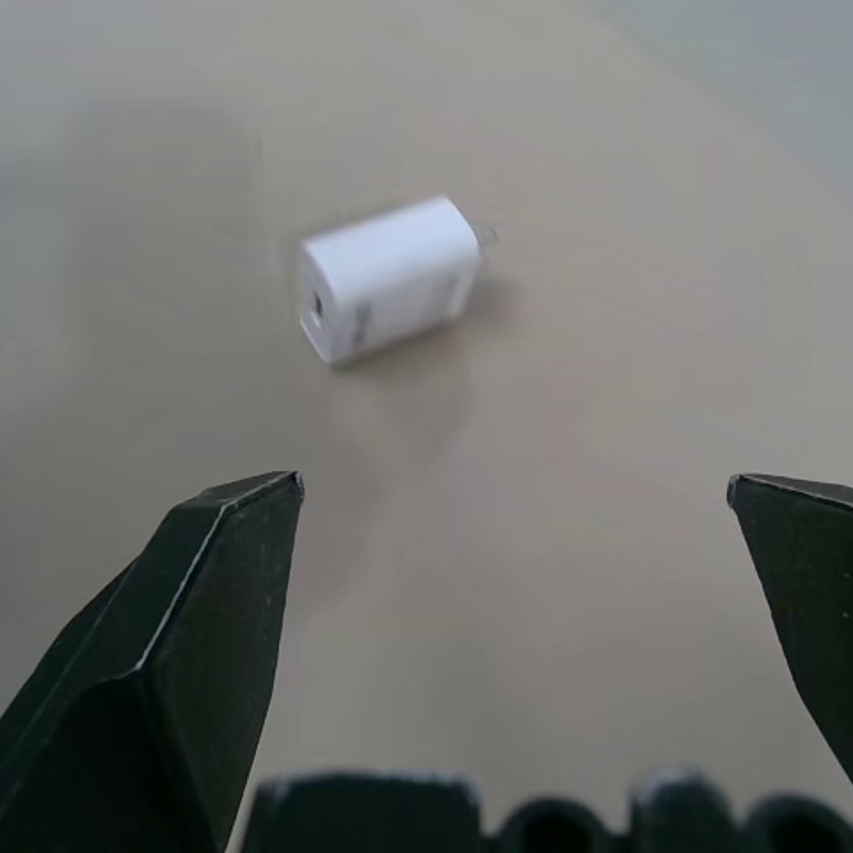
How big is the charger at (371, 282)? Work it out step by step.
Physical size ≈ 5.7 cm
Opposite edges: (301, 311), (478, 240)
Apparent size = √((478 - 301)² + (311 - 240)²) = 191 px
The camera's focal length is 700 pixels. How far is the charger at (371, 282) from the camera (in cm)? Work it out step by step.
Distance from the camera = focal length × physical size / apparent size = 700 × 5.7 / 191 = 20.9 cm
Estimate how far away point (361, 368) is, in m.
0.216
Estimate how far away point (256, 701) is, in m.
0.080
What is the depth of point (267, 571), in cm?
8.7
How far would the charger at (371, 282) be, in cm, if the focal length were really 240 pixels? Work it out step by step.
Distance from the camera = focal length × physical size / apparent size = 240 × 5.7 / 191 = 7.2 cm
